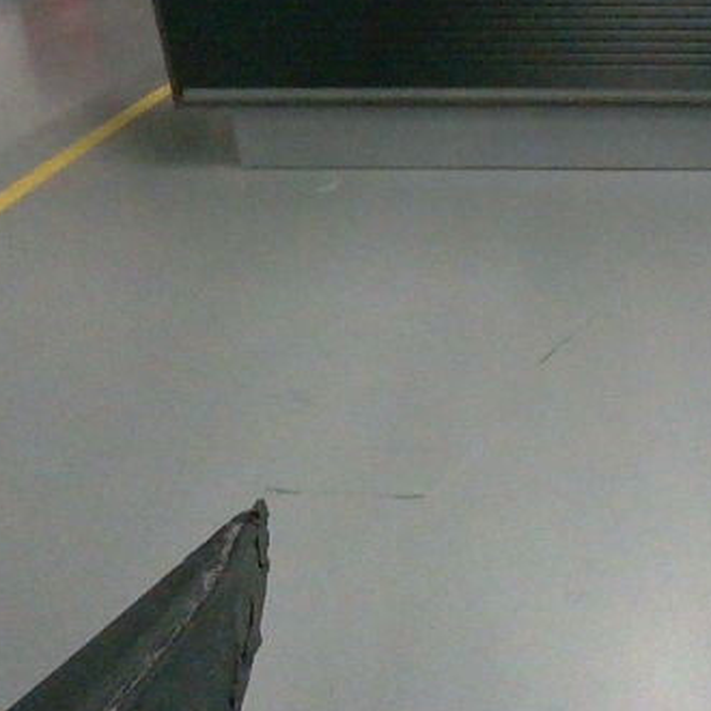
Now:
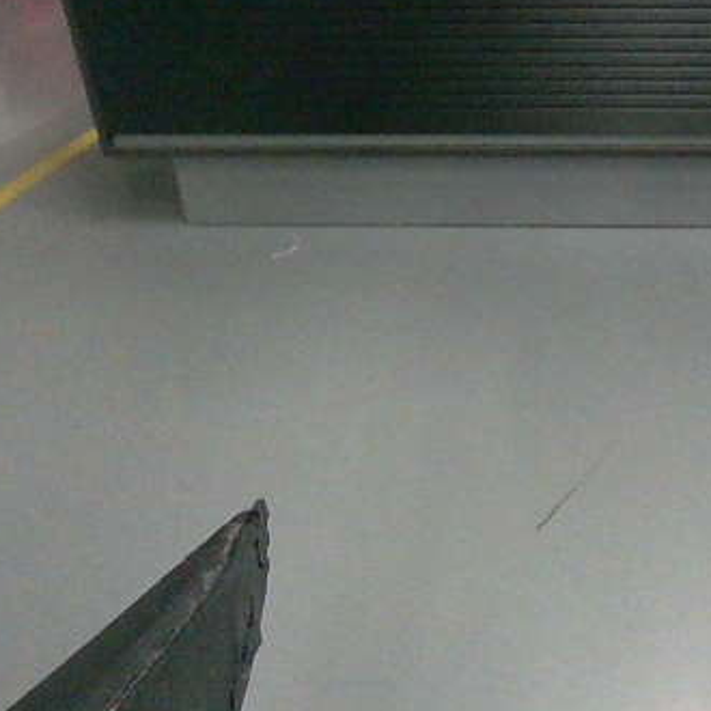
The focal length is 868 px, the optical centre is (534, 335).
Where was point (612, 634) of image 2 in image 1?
[607, 493]
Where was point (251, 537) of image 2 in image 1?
on the gripper
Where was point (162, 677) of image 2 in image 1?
on the gripper
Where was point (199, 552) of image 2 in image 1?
on the gripper
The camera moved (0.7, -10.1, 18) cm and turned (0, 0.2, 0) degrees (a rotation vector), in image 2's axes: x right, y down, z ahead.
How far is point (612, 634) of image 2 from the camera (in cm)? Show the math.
Same point in image 1: (607, 493)
Lens distortion: small
Without the rotation = (607, 493) rotated by (0, -0.2, 0) degrees = (604, 493)
Parallax in y = 493 − 634 = -141 px
Pixels from centre = 493 − 335 = 158 px
Depth = (focal length × move down − pixels from centre × move ahead) / parallax = (868 × (-10.1) − 158 × 18) / (-141) = (-8766.8 − 2844) / (-141) = -11610.8 / (-141) = 82.3 cm
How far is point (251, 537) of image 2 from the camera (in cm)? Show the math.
Same point in image 1: it moves with the camera, so can't triangulate
Estimated depth ≈ 9.6 cm
